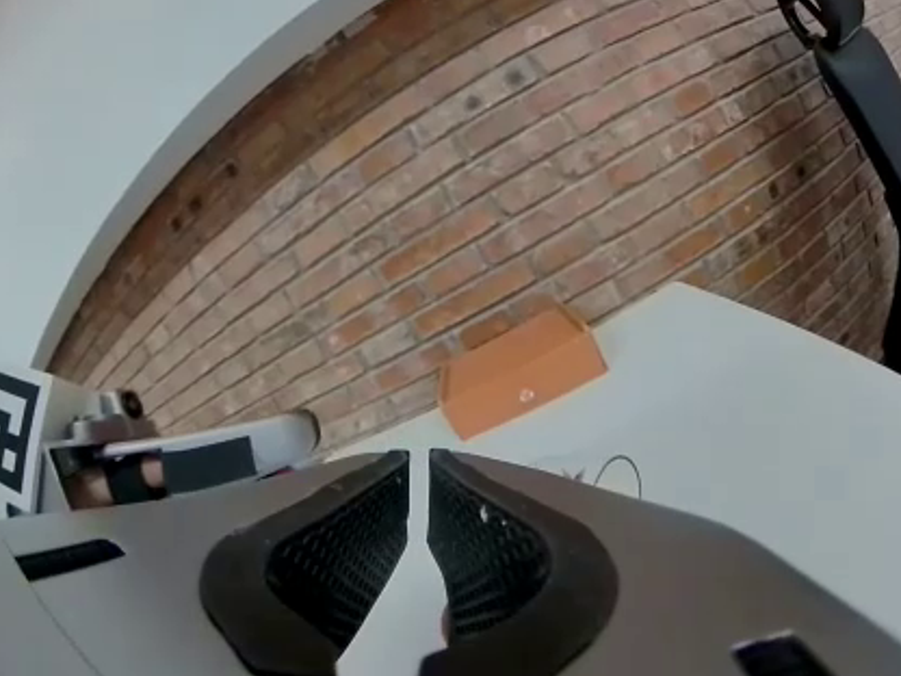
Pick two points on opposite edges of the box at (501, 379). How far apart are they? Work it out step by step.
Actual size: about 24.0 cm
Endpoints: (443, 411), (590, 332)
Size in the image = sqrt((590 - 443)^2 + (411 - 332)^2) = 167 px
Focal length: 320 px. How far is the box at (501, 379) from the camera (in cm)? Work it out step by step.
Depth = focal length * actual size / size in the image = 320 * 24.0 / 167 = 46.0 cm
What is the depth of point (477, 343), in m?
0.592
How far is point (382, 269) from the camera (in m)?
0.591
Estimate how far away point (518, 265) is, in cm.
55.0
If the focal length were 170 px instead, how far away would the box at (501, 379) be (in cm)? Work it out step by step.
Depth = focal length * actual size / size in the image = 170 * 24.0 / 167 = 24.4 cm
